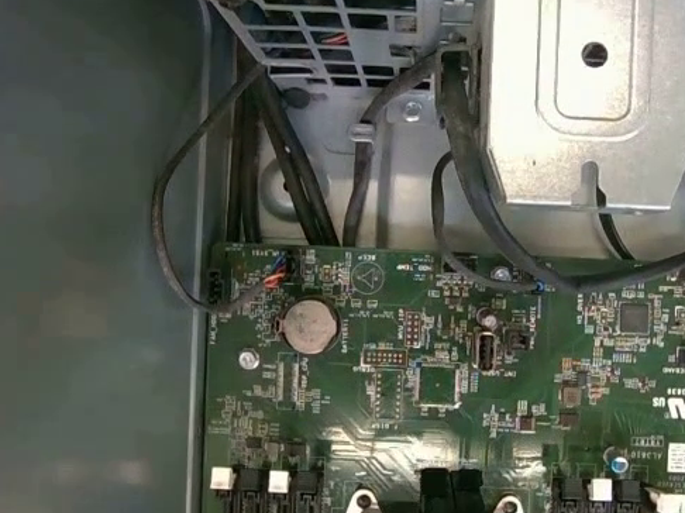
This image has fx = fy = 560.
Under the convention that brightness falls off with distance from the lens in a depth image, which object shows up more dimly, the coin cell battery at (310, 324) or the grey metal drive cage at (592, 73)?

The coin cell battery.

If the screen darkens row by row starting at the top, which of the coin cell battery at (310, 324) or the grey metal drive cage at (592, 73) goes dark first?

The grey metal drive cage.

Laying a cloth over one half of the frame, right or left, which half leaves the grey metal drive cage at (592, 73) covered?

Right.

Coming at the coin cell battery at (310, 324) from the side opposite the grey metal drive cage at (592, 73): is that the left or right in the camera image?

Left.

